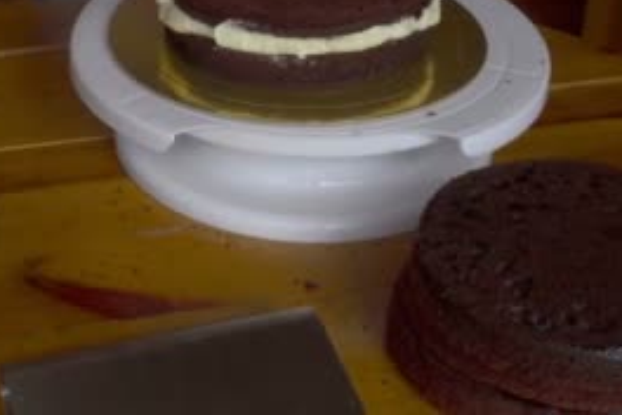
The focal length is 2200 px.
Compute the depth of the white cake turntable at (307,130) in camera coordinates. Reply in plain English.
=> 1.27 meters from the camera.
In this picture, how far from the camera is the surface at (314,288)? Reply in plain English.
=> Roughly 1.27 meters.
Tell me the distance between the white cake turntable at (307,130) and the surface at (375,17). Reply in plain English.
=> Estimated: 0.10 meters.
What is the depth value of the surface at (585,67)? Reply in plain English.
=> Somewhere near 1.49 meters.
